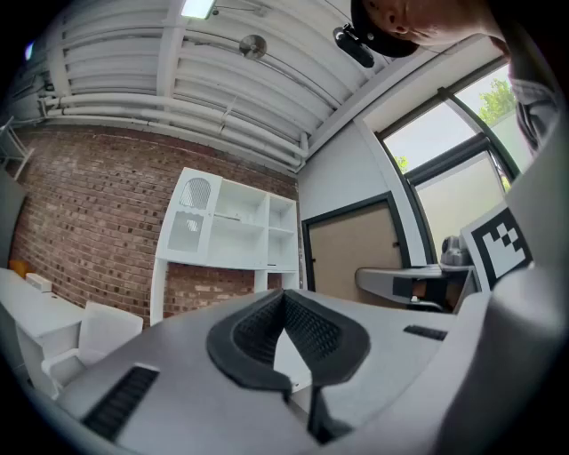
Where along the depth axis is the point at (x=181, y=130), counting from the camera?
1009 millimetres
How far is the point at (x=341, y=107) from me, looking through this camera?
1180 millimetres
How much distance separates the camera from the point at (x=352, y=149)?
1190 millimetres
